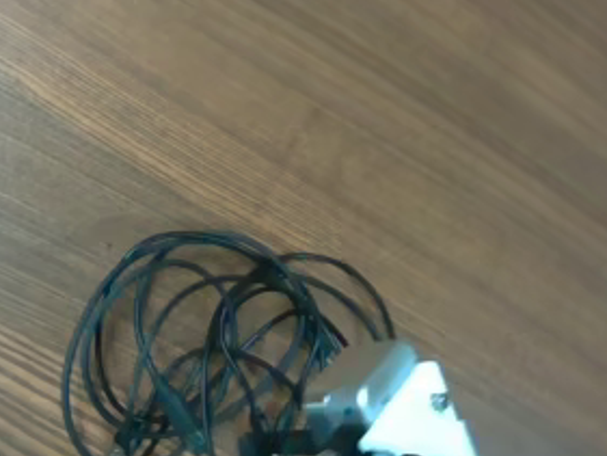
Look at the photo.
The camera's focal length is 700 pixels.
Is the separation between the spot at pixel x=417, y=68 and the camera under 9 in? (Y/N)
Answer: N
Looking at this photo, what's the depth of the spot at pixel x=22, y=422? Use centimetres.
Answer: 35.4 cm
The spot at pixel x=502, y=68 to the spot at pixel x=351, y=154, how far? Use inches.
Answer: 6.1 in
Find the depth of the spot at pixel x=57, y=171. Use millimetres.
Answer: 388 mm
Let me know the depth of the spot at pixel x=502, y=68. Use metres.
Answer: 0.551 m
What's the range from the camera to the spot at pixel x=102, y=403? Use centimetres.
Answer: 37.5 cm
